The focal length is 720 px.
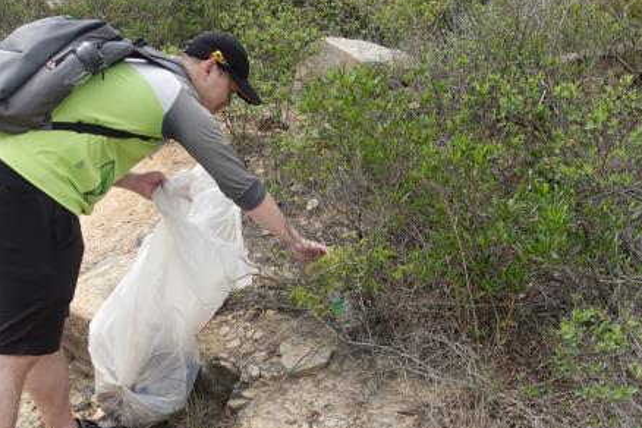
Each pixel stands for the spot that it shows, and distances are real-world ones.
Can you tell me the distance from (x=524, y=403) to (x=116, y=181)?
1453mm

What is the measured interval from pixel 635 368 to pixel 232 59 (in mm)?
1494

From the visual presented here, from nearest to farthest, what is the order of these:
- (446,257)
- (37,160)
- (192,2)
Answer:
(37,160), (446,257), (192,2)

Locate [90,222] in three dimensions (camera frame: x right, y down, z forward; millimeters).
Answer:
(-1363, 51, 4342)

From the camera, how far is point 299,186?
3122 millimetres

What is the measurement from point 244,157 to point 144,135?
1.81 meters

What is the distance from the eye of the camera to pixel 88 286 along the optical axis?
3129mm

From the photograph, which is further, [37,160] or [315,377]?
[315,377]

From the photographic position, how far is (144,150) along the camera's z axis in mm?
2181

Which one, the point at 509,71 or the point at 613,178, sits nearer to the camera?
the point at 613,178

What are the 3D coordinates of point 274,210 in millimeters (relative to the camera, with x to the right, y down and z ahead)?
(-137, -10, 2172)

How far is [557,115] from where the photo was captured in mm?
2883

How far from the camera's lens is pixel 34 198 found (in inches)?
78.3

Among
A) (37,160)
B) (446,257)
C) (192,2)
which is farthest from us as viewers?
(192,2)

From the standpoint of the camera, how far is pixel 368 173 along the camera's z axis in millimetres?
2582

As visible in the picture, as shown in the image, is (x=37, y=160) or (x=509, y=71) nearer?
(x=37, y=160)

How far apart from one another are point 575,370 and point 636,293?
447 mm

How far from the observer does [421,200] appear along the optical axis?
7.88 ft

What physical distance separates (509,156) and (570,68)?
83 cm

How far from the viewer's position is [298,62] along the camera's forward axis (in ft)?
13.2

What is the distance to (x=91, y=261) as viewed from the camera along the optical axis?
3.87 metres

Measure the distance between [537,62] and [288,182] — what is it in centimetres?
131

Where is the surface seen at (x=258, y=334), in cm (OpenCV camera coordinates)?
(-25, 48, 287)
